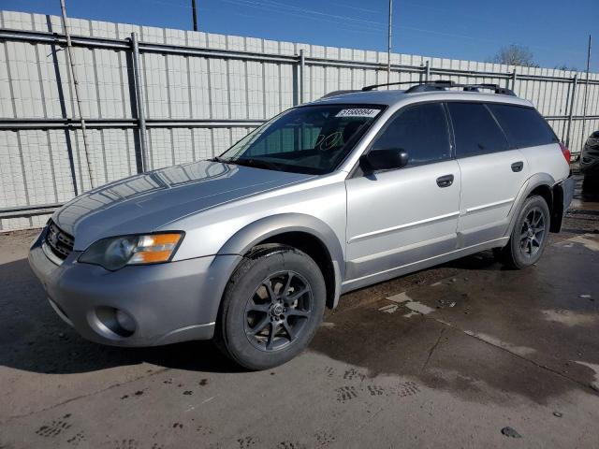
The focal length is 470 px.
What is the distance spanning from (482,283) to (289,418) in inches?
107

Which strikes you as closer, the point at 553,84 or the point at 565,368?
the point at 565,368

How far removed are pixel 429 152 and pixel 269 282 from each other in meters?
1.77

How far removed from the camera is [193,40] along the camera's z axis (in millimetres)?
7180

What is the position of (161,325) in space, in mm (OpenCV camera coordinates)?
(-751, 547, 2545)

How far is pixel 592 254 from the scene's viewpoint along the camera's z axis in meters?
5.44

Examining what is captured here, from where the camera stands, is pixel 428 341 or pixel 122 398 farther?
pixel 428 341

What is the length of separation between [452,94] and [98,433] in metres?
3.66

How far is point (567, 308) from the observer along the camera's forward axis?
392 centimetres

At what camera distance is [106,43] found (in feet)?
21.2

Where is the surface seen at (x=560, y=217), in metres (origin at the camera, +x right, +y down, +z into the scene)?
(2.83, -0.08, 5.08)

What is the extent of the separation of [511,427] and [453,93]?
111 inches

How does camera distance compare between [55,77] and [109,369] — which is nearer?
[109,369]

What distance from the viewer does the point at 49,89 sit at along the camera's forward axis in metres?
6.23

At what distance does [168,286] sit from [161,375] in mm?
761

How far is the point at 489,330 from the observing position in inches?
138

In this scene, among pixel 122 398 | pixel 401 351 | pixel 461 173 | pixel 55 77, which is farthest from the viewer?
pixel 55 77

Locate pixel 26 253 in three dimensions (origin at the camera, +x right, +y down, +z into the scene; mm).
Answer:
(-3154, 341, 5410)

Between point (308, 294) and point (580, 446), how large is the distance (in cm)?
165

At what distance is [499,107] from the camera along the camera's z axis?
451 cm

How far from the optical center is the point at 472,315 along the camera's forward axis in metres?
3.77

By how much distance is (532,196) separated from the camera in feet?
15.4

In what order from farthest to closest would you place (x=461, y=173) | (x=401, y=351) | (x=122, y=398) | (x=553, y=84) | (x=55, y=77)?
(x=553, y=84)
(x=55, y=77)
(x=461, y=173)
(x=401, y=351)
(x=122, y=398)
